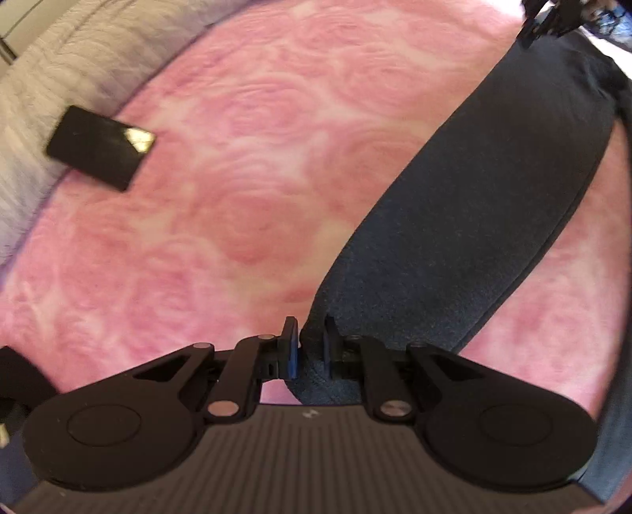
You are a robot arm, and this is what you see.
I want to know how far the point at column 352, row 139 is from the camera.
253 mm
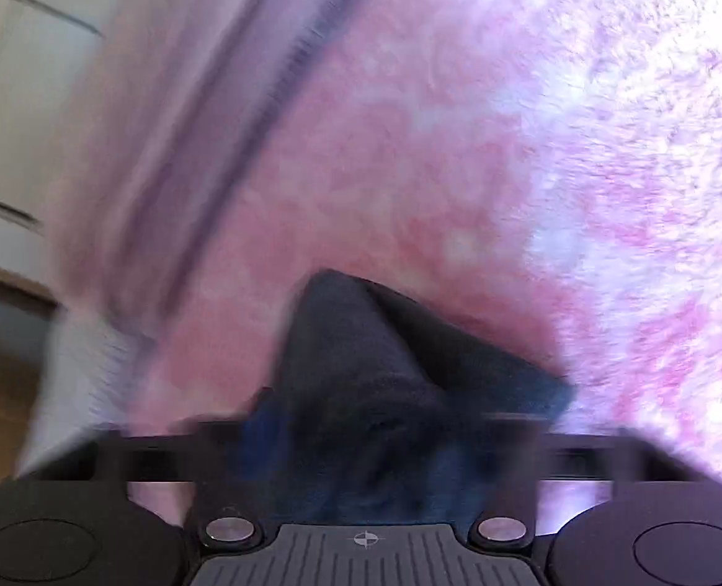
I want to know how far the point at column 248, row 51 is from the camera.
506 mm
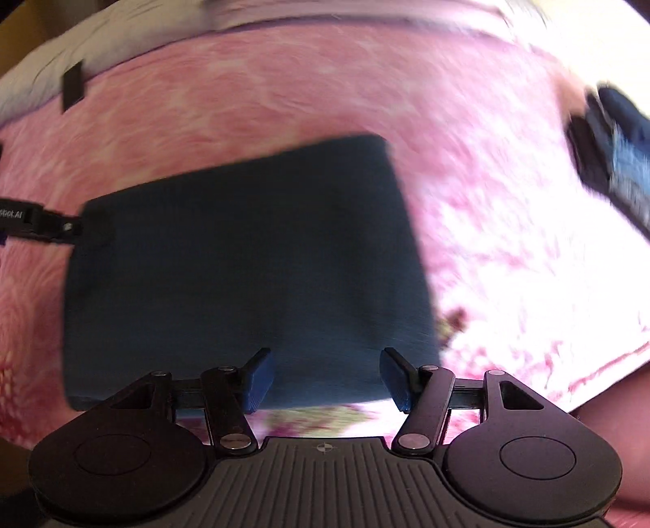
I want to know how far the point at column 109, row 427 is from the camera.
53 mm
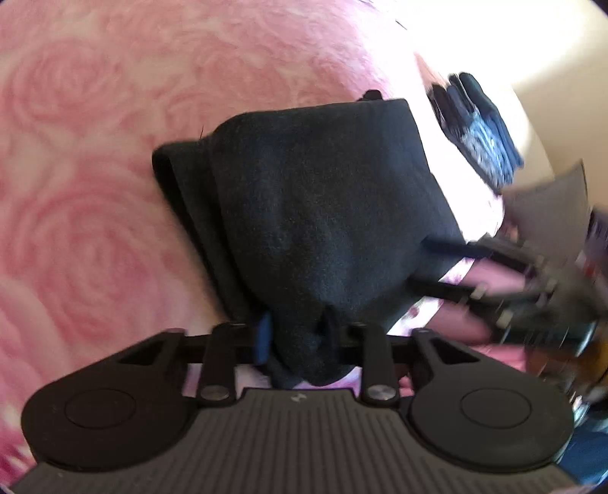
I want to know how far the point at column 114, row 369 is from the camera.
63 mm
